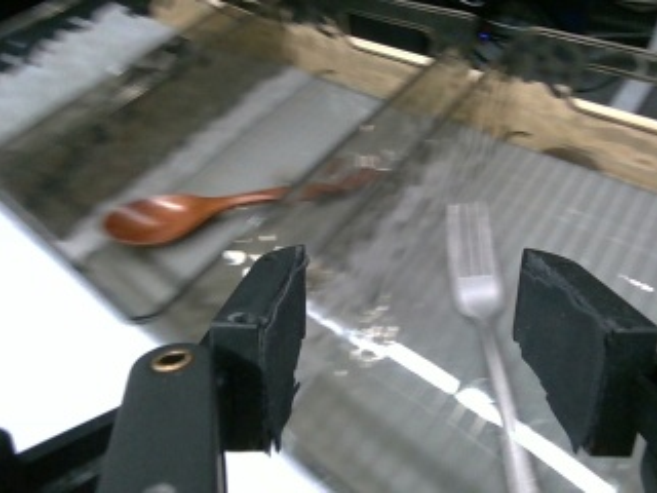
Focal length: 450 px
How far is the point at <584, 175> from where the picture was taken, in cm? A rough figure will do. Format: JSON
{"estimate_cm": 27}
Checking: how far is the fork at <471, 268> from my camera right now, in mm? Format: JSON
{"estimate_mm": 246}
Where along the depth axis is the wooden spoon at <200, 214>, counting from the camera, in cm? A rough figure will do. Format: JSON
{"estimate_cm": 30}
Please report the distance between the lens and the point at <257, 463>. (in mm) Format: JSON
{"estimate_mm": 209}
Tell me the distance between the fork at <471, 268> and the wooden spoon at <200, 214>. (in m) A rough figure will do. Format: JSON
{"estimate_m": 0.17}
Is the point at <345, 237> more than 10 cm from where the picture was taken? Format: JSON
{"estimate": true}
